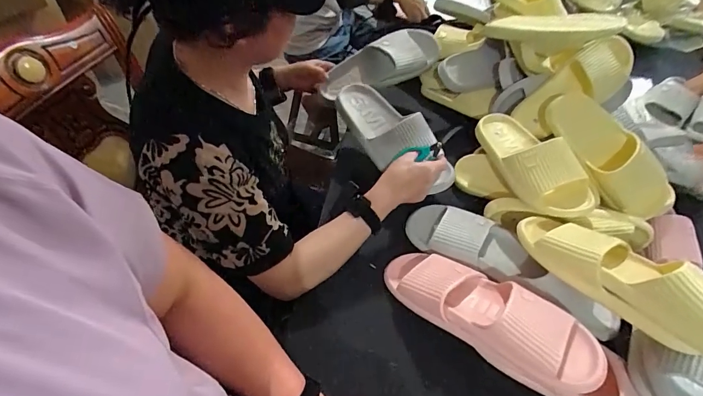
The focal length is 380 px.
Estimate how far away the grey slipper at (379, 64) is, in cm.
88.0
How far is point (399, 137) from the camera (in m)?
0.69
